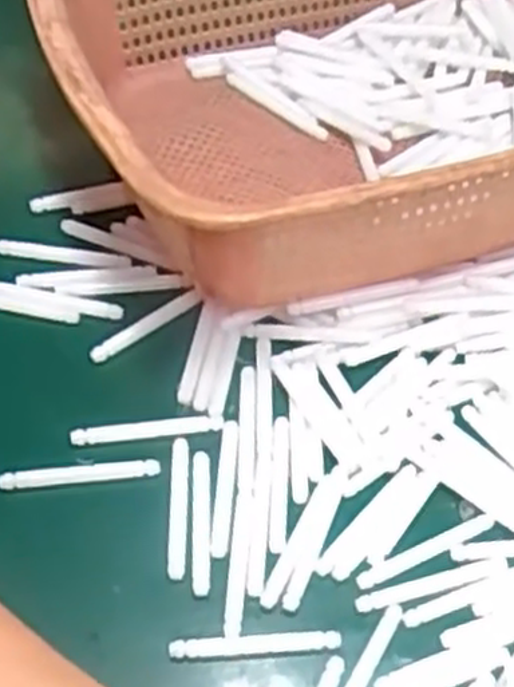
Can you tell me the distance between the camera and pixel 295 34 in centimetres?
51.2

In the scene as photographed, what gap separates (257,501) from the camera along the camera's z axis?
351 mm

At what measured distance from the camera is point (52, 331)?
407mm

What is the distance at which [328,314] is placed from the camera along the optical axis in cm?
40.1

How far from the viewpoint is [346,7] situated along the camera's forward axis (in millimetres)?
521

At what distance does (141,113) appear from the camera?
48.1cm

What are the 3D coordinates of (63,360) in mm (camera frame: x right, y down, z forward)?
(-78, 8, 396)

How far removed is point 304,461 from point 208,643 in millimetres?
80

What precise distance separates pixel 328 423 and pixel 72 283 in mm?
128

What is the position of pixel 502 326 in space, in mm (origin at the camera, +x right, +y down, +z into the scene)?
(103, -7, 396)

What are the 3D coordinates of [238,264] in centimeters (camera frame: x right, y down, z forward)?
(-0.6, -2.9, 36.8)

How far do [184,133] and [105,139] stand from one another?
0.115 meters

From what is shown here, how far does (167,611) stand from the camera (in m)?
0.324

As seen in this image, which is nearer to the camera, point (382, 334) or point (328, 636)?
point (328, 636)

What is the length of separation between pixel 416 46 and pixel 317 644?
32.0 centimetres

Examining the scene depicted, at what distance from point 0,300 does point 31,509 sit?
10.1 cm

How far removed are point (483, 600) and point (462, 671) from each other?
29mm

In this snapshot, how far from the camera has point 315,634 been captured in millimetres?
317

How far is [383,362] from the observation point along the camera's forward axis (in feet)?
1.288

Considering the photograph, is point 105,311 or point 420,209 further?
point 105,311

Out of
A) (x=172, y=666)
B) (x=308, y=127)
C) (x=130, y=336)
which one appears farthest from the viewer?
(x=308, y=127)

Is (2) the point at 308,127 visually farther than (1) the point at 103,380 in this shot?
Yes

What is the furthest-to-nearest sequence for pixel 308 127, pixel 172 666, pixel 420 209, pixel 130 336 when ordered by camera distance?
pixel 308 127, pixel 130 336, pixel 420 209, pixel 172 666
